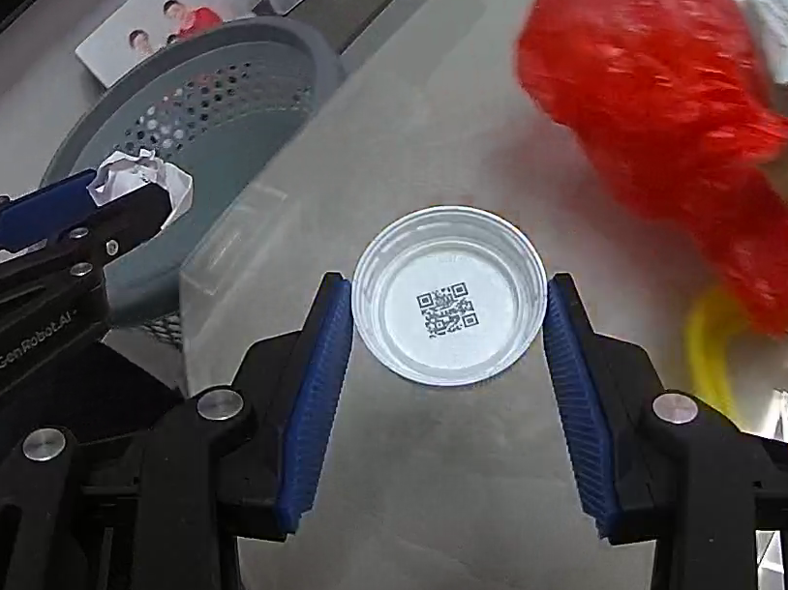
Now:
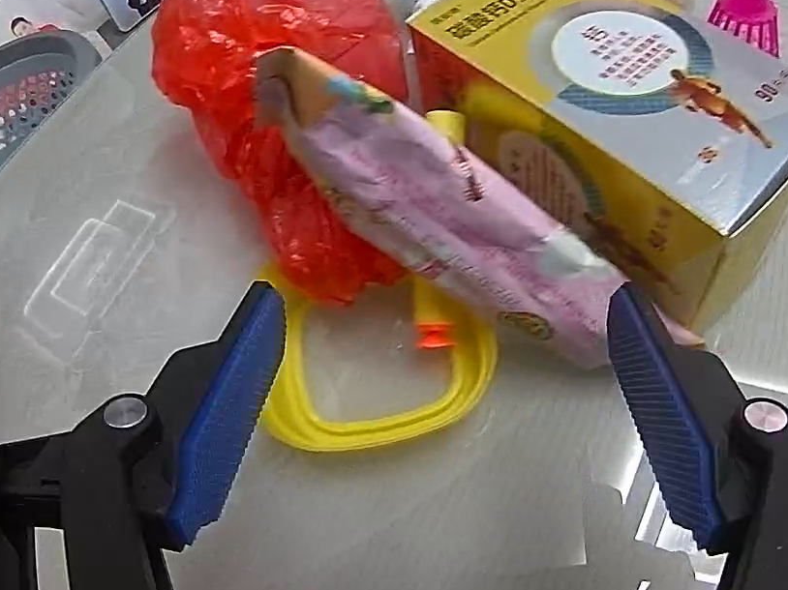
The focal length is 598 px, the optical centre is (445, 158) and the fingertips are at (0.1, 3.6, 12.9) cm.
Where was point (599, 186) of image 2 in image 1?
out of view
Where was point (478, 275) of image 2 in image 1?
out of view
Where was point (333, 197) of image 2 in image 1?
out of view
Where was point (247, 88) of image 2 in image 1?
[708, 122]
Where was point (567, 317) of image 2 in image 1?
out of view
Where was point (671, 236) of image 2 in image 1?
out of view
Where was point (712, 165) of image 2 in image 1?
out of view
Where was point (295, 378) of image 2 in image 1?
[726, 398]
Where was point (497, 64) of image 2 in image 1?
out of view
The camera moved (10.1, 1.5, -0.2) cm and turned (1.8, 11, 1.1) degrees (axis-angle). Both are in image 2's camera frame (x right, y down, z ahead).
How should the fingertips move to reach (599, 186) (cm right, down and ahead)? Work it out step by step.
In image 1: out of view, so can't triangulate
Depth by eye ≈ 14.7 cm
Right of the camera = (x - centre x) · depth / focal length = (599 - 445) · 14.7 / 598 = 3.8 cm
Down from the camera = (y - centre y) · depth / focal length = (186 - 158) · 14.7 / 598 = 0.7 cm
From the fingertips = (right, down, depth) - fingertips = (3.8, 0.7, 14.7) - (0.1, 3.6, 12.9) = (3.7, -2.9, 1.8) cm
Between the fingers? no
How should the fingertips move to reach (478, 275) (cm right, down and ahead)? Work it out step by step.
In image 1: out of view, so can't triangulate
Depth by eye ≈ 14.3 cm
Right of the camera = (x - centre x) · depth / focal length = (478 - 445) · 14.3 / 598 = 0.8 cm
Down from the camera = (y - centre y) · depth / focal length = (275 - 158) · 14.3 / 598 = 2.8 cm
From the fingertips = (right, down, depth) - fingertips = (0.8, 2.8, 14.3) - (0.1, 3.6, 12.9) = (0.7, -0.8, 1.4) cm
Between the fingers? no
